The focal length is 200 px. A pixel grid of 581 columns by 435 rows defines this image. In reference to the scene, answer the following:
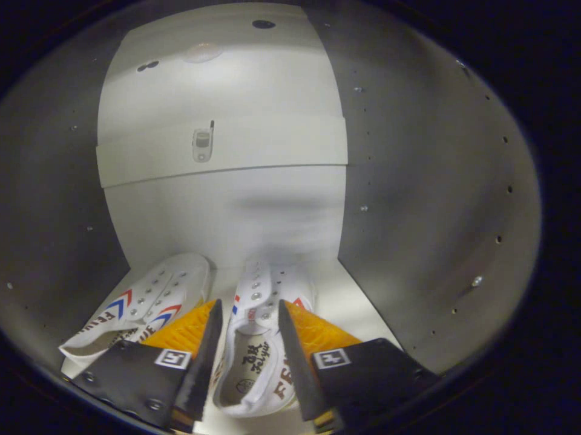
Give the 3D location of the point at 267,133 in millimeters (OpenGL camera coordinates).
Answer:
(-24, 114, -212)

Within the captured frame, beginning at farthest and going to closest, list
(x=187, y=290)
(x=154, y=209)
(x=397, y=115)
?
(x=154, y=209) → (x=187, y=290) → (x=397, y=115)

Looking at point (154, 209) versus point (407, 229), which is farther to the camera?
point (154, 209)

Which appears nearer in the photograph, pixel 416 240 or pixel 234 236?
pixel 416 240

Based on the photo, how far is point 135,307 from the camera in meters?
0.13

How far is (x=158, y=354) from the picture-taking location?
4.9 cm

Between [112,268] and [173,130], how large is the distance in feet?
0.80

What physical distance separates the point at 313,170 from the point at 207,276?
200mm

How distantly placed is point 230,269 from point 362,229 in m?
0.19

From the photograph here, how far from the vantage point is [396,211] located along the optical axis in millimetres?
151

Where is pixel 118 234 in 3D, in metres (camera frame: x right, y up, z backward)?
(-0.261, -0.028, -0.219)

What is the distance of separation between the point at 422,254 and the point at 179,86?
0.32 metres

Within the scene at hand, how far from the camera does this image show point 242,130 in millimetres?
205

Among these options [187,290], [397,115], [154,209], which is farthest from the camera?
[154,209]

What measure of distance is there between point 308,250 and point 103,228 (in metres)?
0.31

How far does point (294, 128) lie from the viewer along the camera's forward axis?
0.21m

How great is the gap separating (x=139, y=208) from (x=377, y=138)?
0.30m

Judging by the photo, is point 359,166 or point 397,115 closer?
point 397,115

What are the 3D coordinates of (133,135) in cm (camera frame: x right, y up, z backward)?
(-19.4, 12.7, -17.4)

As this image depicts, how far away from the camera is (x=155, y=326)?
0.11 m

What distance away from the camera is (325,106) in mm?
210

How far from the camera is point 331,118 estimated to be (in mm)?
217

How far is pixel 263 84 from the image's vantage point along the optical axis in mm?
188
